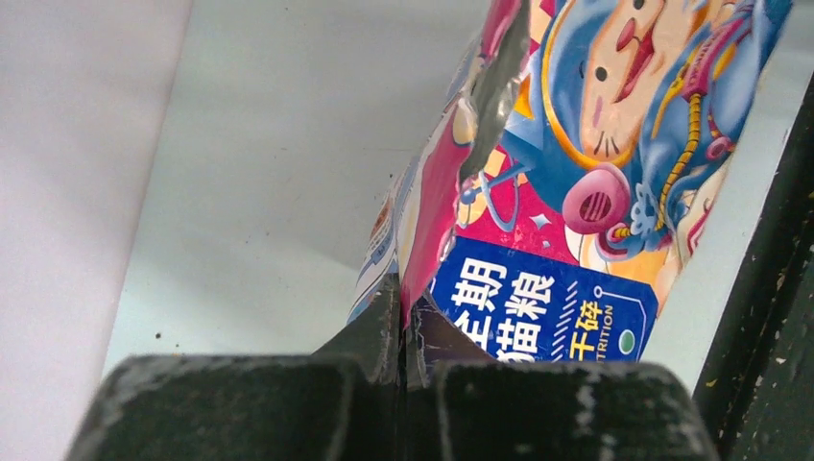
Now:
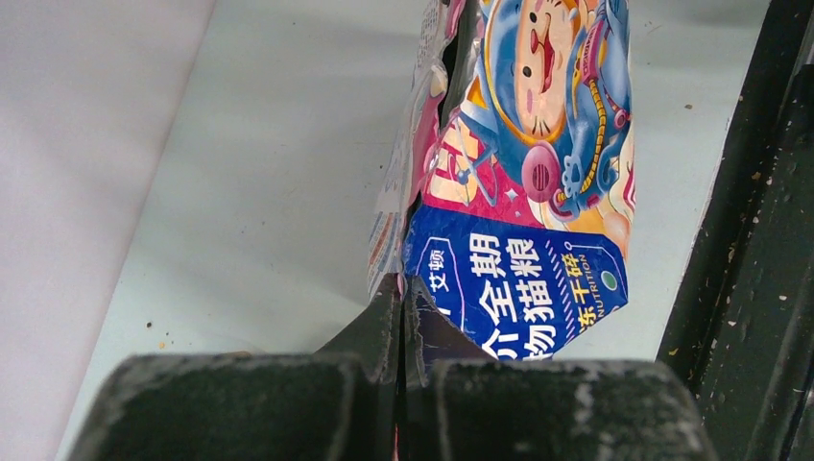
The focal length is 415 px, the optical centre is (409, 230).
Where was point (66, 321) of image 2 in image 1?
[74, 333]
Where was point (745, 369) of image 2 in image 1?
[793, 409]
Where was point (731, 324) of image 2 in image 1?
[779, 360]
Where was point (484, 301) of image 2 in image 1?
hidden
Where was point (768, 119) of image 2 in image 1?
out of view
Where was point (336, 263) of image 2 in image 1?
[347, 279]
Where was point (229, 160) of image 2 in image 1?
[228, 164]
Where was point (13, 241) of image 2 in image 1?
[10, 261]
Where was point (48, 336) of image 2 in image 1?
[58, 350]
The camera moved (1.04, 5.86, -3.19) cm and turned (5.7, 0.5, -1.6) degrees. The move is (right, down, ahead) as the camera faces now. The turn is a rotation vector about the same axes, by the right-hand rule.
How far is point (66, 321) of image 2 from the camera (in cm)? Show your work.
In image 1: (74, 333)
Lens distortion: small
Without the rotation = (74, 333) rotated by (-5.7, -0.5, 1.6) degrees = (55, 369)
Parallax in y = 369 - 321 = 48 px
Pixels from centre = 369 - 230 = 139 px
Depth = (focal length * move down - pixels from centre * move ahead) / parallax = (415 * 5.86 - 139 * (-3.19)) / 48 = (2431.9 - (-443.41)) / 48 = 2875.31 / 48 = 59.9 cm
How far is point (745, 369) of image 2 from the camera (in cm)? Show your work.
In image 1: (793, 409)
Lens distortion: small
Without the rotation = (793, 409) rotated by (-5.7, -0.5, 1.6) degrees = (800, 470)
Parallax in y = 470 - 369 = 101 px
Pixels from centre = 470 - 230 = 240 px
Depth = (focal length * move down - pixels from centre * move ahead) / parallax = (415 * 5.86 - 240 * (-3.19)) / 101 = (2431.9 - (-765.6)) / 101 = 3197.5 / 101 = 31.7 cm
